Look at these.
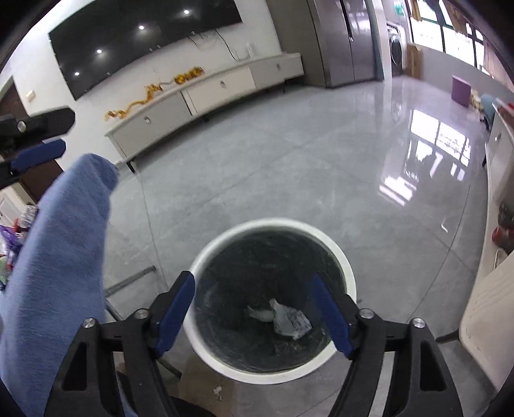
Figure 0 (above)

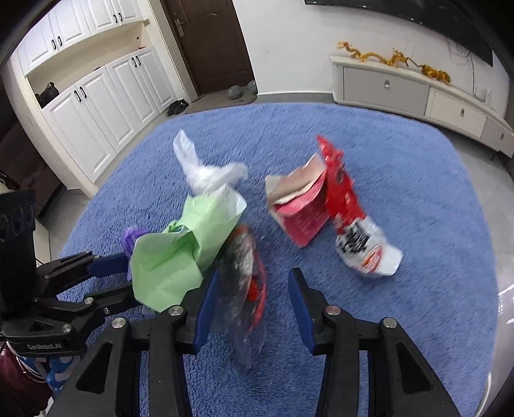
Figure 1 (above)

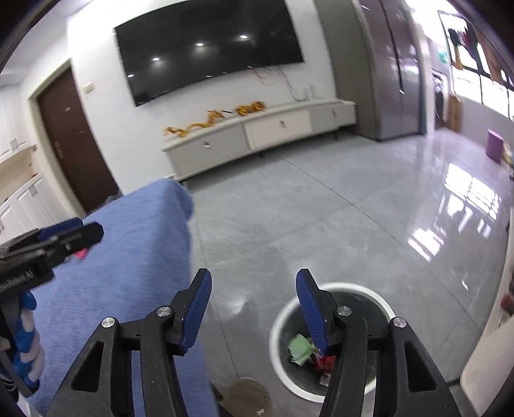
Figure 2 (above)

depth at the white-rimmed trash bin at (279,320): 0.342 m
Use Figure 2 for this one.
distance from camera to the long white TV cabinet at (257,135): 1.456 m
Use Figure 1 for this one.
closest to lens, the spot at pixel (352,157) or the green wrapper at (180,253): the green wrapper at (180,253)
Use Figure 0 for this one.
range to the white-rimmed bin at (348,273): 0.234 m
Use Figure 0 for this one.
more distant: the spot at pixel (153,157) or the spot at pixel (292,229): the spot at pixel (153,157)
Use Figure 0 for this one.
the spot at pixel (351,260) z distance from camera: 0.501 m
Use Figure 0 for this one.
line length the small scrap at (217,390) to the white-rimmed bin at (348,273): 0.391 m
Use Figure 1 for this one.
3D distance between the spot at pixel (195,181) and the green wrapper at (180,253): 0.089 m
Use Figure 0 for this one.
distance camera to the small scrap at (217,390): 0.325 m
